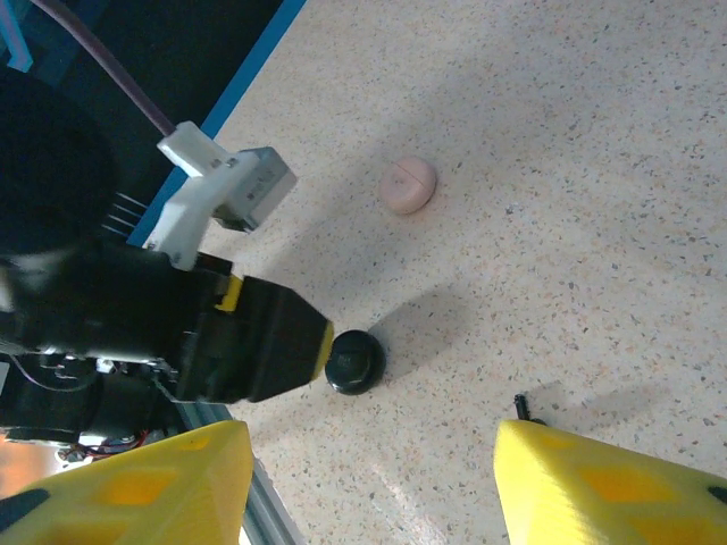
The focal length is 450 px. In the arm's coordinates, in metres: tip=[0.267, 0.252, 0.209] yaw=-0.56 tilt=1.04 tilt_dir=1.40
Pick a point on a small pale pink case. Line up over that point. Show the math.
Small pale pink case: pixel (407, 184)
Where the gripper would land: (571, 473)
Error right in the picture ≈ -0.077 m
Error up in the picture ≈ 0.215 m
Picture right, in the arm's axes = (cos(yaw), sin(yaw)) = (cos(-0.56), sin(-0.56)) = (0.847, -0.531)
Picture up, in the arm's axes = (-sin(yaw), cos(yaw)) = (0.531, 0.847)
Move = error right * picture right + error up * picture up = -0.077 * (0.847, -0.531) + 0.215 * (0.531, 0.847) = (0.049, 0.223) m
New position = tip + move = (0.267, 0.252) + (0.049, 0.223) = (0.316, 0.475) m
Distance to move = sqrt(0.049^2 + 0.223^2) = 0.228 m
Already lined up (within 0.02 m)? 0.228 >= 0.02, so no
